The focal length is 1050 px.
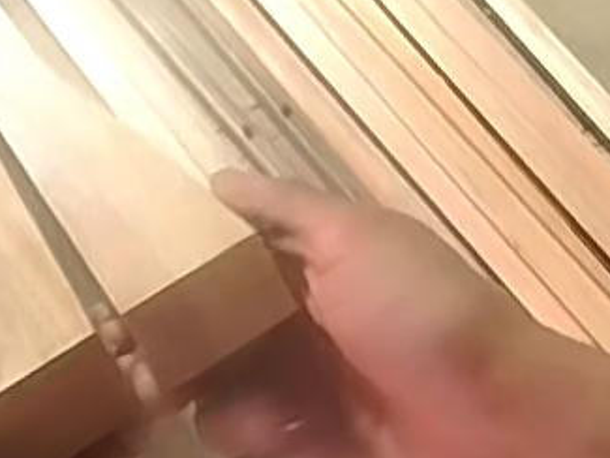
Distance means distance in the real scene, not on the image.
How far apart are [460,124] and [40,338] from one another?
1.11m

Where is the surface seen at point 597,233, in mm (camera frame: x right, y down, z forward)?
(371, 6, 1305)

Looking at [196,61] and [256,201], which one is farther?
[196,61]

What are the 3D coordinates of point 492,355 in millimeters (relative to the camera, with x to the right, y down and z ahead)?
(51, 34, 282)

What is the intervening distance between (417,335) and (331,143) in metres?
1.13

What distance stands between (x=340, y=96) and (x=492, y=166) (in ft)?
0.77

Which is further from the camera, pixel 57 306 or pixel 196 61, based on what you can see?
pixel 196 61

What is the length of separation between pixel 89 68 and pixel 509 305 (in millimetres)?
1253

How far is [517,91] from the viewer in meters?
1.41

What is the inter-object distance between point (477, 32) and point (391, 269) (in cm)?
121.8

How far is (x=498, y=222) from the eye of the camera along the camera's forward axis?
1319 mm

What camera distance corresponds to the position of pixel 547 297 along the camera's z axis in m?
1.27

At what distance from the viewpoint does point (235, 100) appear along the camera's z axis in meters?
1.45

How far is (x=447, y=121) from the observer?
1386mm

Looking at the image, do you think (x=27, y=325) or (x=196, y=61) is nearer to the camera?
(x=27, y=325)

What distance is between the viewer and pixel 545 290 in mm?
1273

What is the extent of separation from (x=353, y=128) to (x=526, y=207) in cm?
25.9

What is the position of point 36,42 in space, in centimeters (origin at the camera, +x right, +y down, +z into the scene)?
(-38.8, -27.3, 154.3)

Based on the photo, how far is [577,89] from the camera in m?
1.41

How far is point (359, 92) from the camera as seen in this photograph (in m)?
1.42

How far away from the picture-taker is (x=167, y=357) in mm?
316
